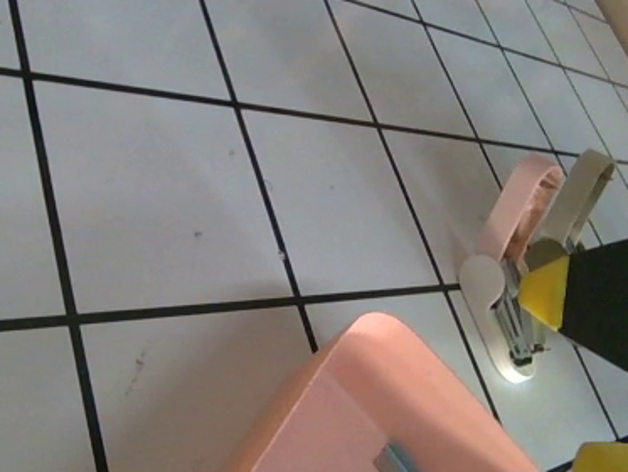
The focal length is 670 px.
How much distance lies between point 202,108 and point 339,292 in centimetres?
10.3

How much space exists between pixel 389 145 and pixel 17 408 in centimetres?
25.2

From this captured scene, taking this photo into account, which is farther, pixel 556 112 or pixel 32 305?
pixel 556 112

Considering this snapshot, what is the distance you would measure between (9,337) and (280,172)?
0.495 ft

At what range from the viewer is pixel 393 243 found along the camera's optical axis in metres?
0.341

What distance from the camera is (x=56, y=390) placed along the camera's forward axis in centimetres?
20.0

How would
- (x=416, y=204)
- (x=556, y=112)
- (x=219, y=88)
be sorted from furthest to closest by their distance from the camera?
1. (x=556, y=112)
2. (x=416, y=204)
3. (x=219, y=88)

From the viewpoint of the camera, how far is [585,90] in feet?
2.056

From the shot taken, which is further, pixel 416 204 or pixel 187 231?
pixel 416 204

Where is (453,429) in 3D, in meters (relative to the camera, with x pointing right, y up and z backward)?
(0.052, -0.072, -0.253)

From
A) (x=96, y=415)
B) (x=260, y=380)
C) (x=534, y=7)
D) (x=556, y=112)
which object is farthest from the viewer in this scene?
(x=534, y=7)

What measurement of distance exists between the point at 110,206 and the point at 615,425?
311 millimetres

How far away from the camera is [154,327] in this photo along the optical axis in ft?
0.762

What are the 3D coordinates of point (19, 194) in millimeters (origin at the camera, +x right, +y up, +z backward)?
(-102, 14, -222)

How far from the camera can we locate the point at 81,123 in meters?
0.253

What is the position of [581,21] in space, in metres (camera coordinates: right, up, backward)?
(0.283, 0.228, -0.727)

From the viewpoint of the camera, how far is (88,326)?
217 mm

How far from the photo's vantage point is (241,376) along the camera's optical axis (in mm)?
246

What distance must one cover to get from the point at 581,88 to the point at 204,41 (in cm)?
42.6

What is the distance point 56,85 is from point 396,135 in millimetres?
202

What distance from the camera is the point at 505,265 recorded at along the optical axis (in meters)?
0.346

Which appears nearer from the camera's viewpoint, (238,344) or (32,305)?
(32,305)

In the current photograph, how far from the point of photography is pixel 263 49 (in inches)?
13.75
